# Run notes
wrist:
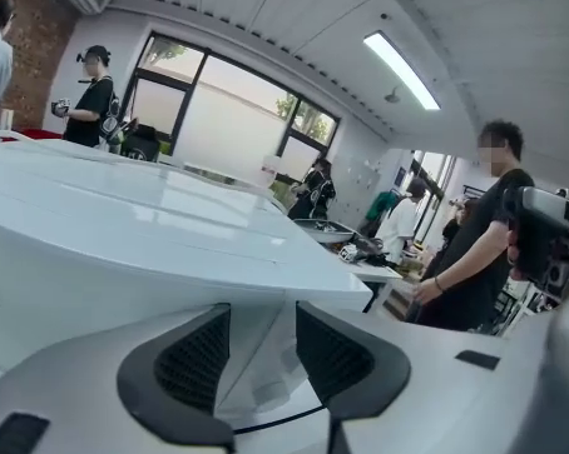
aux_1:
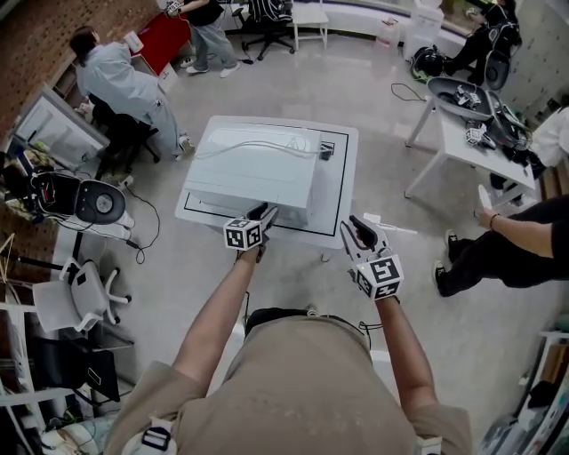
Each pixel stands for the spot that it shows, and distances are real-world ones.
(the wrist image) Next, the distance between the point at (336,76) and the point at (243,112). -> 1.65 m
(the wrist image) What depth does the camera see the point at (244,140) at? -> 2.96 m
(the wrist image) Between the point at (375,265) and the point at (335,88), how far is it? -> 3.00 m
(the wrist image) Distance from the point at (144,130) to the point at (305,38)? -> 2.47 m
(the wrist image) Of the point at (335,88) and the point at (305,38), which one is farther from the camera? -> the point at (335,88)
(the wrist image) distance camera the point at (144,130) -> 1.88 m
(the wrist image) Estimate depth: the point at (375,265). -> 1.45 m
